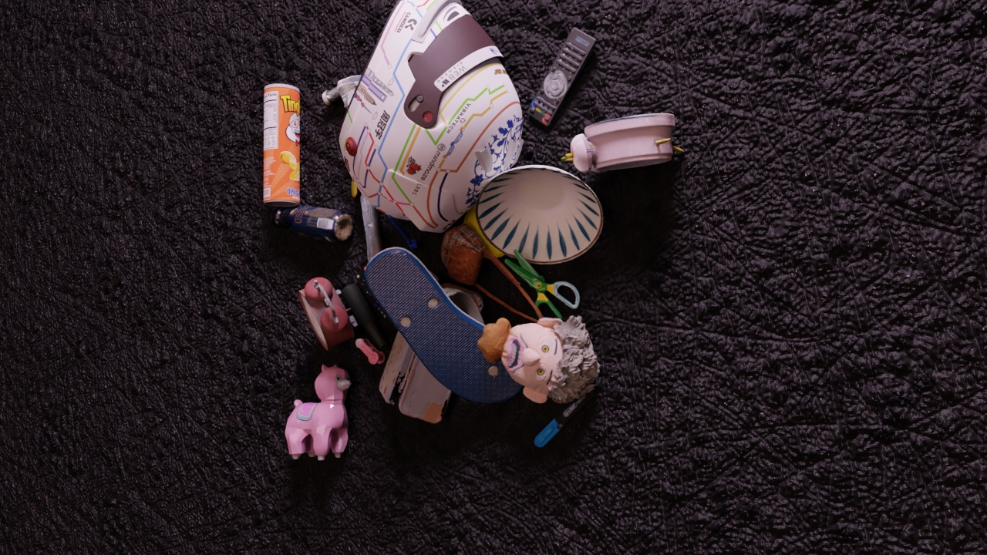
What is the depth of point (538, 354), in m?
0.95
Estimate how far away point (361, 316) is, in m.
1.17
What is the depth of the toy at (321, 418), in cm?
120.3
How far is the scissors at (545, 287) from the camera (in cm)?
101.9
